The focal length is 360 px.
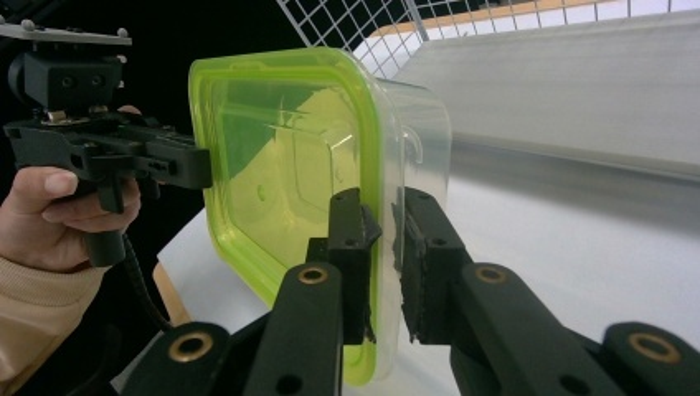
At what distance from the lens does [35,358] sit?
314 mm

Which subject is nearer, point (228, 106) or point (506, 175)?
point (228, 106)

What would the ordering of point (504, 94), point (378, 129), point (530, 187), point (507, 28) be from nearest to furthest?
point (378, 129), point (530, 187), point (504, 94), point (507, 28)

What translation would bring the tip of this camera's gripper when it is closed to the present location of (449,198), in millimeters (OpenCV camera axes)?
(77, -6, 196)

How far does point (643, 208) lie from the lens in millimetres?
220

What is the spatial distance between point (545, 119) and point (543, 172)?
45 millimetres

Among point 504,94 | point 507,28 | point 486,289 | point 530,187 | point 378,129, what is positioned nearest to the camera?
point 486,289

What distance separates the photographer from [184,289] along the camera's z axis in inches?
17.13

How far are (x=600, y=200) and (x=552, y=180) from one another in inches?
1.40

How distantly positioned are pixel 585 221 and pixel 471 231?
0.075m

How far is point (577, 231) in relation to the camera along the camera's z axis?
233 millimetres

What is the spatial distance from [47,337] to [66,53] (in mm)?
241

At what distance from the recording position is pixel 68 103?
0.751 feet

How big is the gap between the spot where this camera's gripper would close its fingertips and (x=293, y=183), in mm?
83

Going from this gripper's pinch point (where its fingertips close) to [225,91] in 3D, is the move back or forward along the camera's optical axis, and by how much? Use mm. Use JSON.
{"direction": "forward", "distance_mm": 86}

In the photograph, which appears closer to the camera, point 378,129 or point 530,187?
point 378,129

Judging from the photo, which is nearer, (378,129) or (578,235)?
(378,129)

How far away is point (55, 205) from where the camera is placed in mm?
231

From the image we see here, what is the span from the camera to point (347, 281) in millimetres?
75

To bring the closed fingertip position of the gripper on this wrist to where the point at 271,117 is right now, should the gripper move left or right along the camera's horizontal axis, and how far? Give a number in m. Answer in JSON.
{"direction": "left", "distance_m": 0.048}

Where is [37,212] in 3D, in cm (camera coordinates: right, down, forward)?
(-20.6, 1.0, 23.5)

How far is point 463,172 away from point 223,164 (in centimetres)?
20.5

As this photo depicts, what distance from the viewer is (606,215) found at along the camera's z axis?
22.9 cm

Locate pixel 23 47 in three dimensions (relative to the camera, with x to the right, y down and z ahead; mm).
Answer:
(-197, -91, 216)

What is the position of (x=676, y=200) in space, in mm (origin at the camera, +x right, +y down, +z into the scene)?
(195, 2, 213)

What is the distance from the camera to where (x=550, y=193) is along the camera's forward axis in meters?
0.260
